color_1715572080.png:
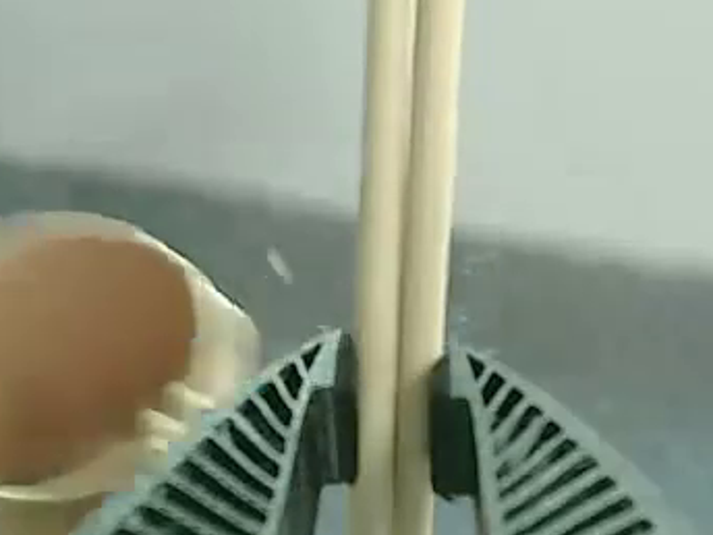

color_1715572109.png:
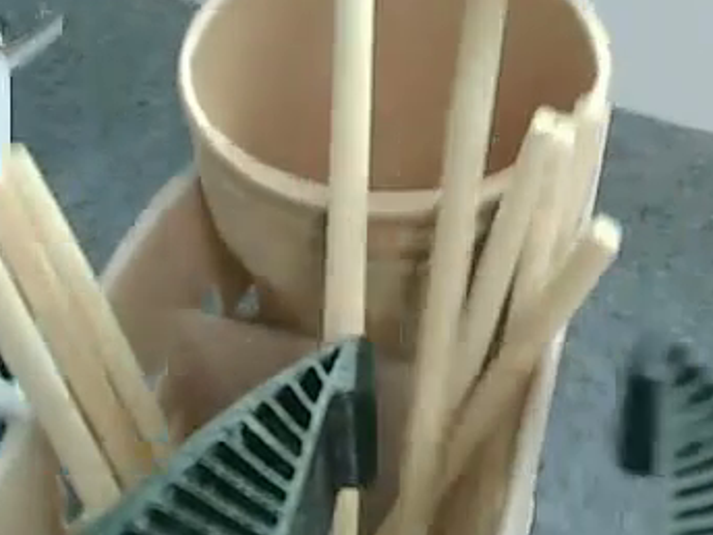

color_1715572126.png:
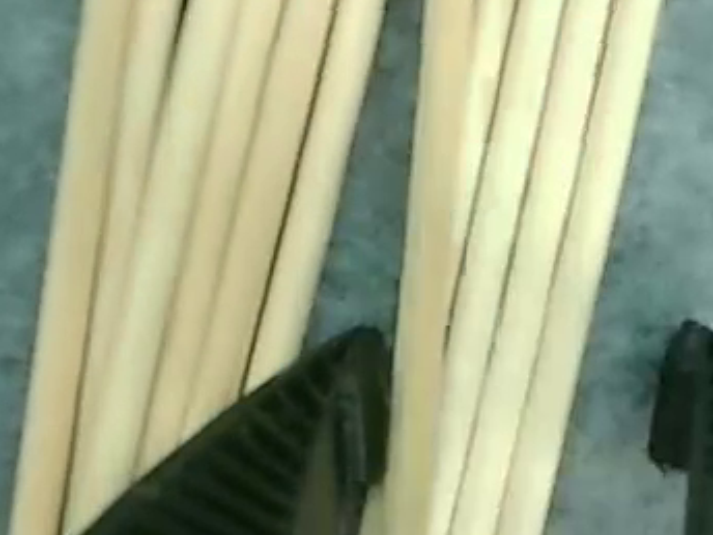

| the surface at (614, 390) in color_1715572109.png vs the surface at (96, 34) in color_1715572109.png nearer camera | the surface at (614, 390) in color_1715572109.png |
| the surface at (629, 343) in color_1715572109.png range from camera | 34.3 cm |
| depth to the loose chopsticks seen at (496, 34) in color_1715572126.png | 11.1 cm |
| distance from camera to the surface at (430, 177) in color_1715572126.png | 11.2 cm |
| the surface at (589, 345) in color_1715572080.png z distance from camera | 44.5 cm |
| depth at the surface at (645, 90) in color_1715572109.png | 42.8 cm |
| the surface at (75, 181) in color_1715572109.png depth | 39.5 cm |
